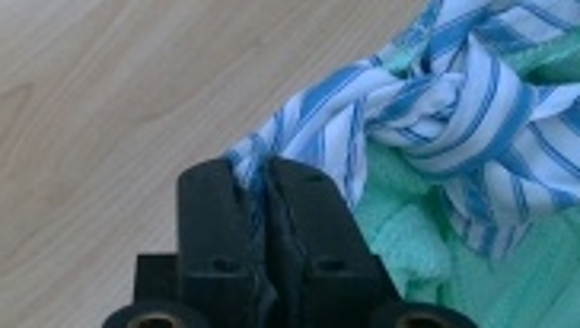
Subtracting the depth of the spot at pixel (275, 160) from that of the spot at pixel (262, 74) gives 18.8 centimetres.
